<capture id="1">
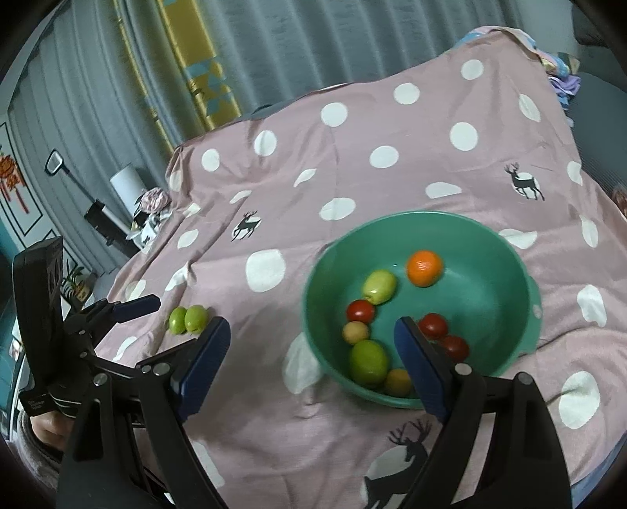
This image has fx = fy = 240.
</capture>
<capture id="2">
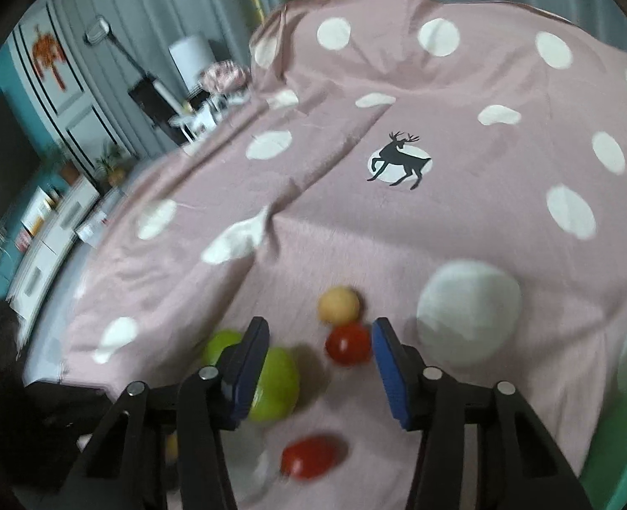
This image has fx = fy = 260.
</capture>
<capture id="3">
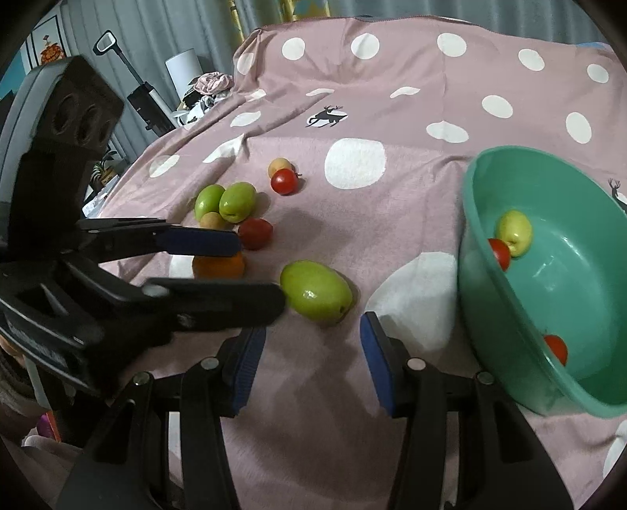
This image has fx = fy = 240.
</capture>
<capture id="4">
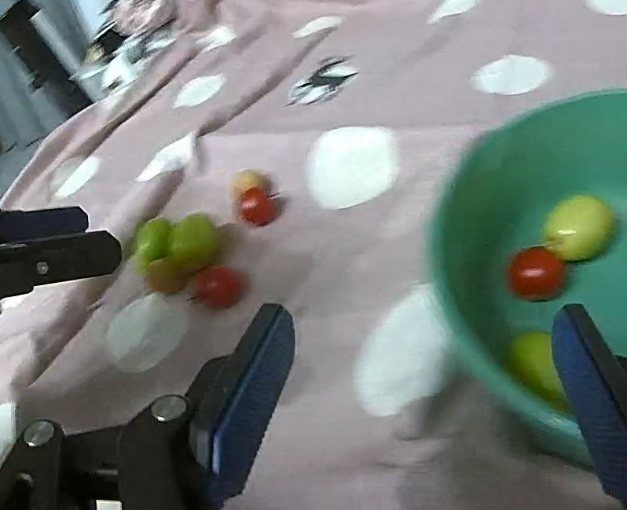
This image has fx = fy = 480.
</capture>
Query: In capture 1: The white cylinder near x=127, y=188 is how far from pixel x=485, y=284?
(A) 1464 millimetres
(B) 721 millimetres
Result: A
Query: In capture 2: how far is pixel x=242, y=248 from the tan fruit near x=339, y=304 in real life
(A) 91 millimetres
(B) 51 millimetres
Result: A
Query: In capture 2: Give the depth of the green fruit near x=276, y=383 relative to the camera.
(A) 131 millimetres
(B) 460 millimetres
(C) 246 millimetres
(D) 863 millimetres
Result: A
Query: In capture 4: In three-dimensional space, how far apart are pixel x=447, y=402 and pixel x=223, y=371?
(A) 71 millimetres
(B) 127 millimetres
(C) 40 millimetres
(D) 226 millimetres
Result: B
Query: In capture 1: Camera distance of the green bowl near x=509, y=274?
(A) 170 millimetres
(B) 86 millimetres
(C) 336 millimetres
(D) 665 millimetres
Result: A
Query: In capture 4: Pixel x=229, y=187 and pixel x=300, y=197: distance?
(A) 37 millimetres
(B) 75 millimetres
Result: B
